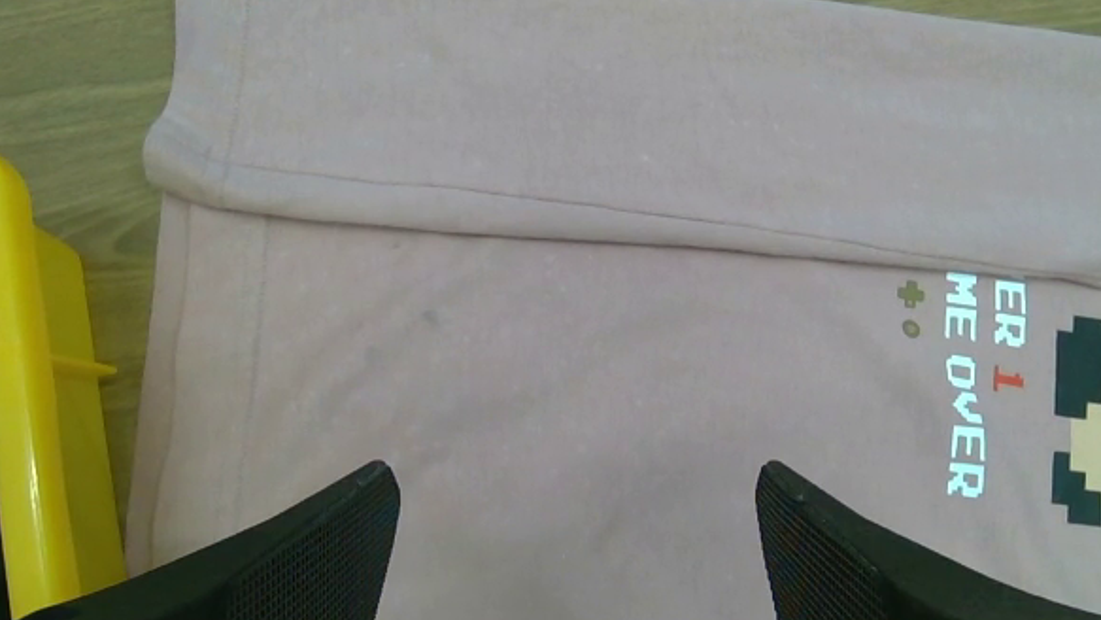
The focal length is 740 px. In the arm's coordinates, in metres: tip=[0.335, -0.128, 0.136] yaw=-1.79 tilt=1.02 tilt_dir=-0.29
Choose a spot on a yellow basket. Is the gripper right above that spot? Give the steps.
Yellow basket: at (59, 528)
Where the gripper would land: (552, 483)
Gap right in the picture: about -0.134 m
Gap up in the picture: about -0.011 m
Picture right, in the arm's axes = (cos(yaw), sin(yaw)) = (cos(-1.79), sin(-1.79)) = (-0.217, -0.976)
Picture up, in the arm's axes = (-sin(yaw), cos(yaw)) = (0.976, -0.217)
Move = gap right * picture right + gap up * picture up = -0.134 * (-0.217, -0.976) + (-0.011) * (0.976, -0.217) = (0.018, 0.133) m
Target = tip + move = (0.335, -0.128) + (0.018, 0.133) = (0.353, 0.005) m
Distance to move = sqrt(0.018^2 + 0.133^2) = 0.134 m
Lined up (within 0.02 m)? 0.134 >= 0.02, so no
